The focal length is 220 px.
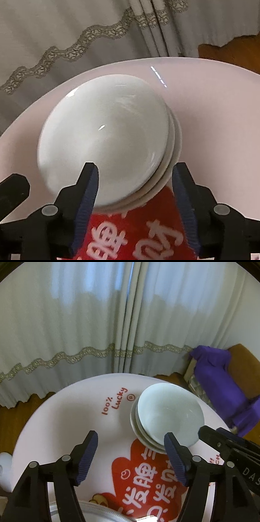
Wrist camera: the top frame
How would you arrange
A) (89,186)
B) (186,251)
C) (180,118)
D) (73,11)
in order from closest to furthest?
(89,186) < (186,251) < (180,118) < (73,11)

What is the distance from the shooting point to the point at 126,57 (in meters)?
0.989

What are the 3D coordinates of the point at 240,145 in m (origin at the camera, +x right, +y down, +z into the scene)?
(0.117, 0.018, 0.212)

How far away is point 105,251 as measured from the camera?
0.207 m

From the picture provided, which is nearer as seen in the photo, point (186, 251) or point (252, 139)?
point (186, 251)

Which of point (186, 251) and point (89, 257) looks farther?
point (89, 257)

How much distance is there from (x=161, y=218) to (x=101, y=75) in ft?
0.774

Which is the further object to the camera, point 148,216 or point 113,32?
point 113,32

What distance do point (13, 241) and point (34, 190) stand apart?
8.97 inches

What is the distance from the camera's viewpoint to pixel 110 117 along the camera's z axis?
7.90 inches

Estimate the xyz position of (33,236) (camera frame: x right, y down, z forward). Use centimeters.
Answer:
(-3.4, 3.8, 6.6)

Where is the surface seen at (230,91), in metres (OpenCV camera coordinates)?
(0.123, -0.046, 0.246)

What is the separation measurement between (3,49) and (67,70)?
0.328 metres

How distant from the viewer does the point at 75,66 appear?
981 mm

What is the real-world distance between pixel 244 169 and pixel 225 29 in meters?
1.065

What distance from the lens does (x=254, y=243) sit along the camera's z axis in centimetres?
6.6

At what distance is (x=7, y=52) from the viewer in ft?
2.700

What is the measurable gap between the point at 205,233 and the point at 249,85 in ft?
0.740

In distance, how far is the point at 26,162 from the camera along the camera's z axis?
307mm

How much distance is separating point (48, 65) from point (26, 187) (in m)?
0.928

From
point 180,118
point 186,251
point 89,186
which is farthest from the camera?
point 180,118

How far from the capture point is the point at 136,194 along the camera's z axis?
0.156 m

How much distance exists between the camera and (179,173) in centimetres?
10.8
